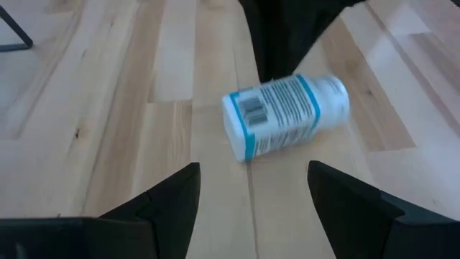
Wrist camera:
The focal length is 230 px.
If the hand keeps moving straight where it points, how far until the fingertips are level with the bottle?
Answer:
47 mm along the approach axis.
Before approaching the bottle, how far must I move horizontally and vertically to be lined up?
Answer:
You'd go 18 mm to the right and 16 mm up.
